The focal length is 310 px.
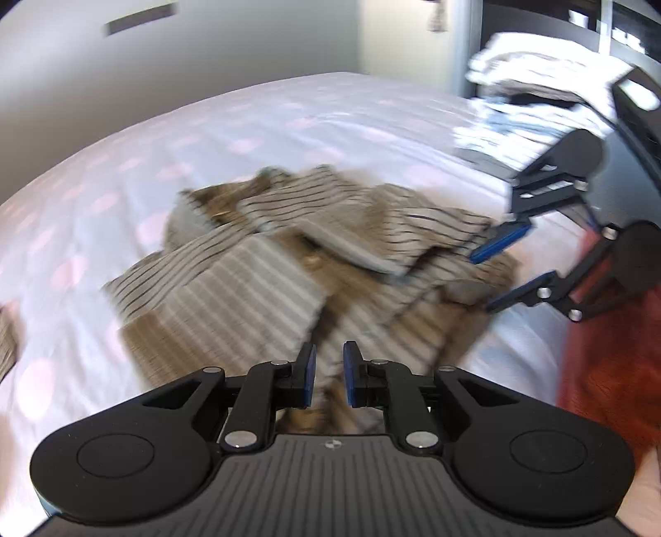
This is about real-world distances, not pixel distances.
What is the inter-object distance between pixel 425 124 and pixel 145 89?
167.9 centimetres

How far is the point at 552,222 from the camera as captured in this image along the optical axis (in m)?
0.36

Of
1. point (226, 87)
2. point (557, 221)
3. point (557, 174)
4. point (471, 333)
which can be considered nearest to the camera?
point (557, 174)

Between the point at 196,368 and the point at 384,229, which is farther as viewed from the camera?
the point at 384,229

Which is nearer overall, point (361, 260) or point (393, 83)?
point (361, 260)

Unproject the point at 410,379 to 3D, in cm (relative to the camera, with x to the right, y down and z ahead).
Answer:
(2.5, 3.3, 9.3)

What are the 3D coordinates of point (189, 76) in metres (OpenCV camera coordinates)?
(-0.885, -1.230, 1.448)

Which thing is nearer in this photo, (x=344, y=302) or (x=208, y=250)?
(x=344, y=302)

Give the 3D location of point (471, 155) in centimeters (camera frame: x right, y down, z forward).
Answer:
(25.4, -21.9, 48.9)

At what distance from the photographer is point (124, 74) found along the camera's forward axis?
1.17 metres

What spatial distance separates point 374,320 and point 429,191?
0.897ft

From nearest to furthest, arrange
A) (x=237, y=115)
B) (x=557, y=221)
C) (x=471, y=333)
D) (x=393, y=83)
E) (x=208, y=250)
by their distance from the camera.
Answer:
1. (x=471, y=333)
2. (x=208, y=250)
3. (x=557, y=221)
4. (x=237, y=115)
5. (x=393, y=83)

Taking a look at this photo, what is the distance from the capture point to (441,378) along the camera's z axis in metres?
0.09

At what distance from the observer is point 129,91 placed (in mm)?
1264

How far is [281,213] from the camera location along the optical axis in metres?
0.33

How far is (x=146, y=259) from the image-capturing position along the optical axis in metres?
0.30

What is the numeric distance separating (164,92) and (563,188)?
201.7 cm

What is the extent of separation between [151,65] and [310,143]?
1.58 meters

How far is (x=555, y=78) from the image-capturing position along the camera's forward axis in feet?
0.92

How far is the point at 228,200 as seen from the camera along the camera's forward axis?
1.294 ft

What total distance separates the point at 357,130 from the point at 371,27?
2.08 meters

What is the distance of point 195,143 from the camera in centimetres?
60.1

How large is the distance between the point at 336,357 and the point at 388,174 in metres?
0.34
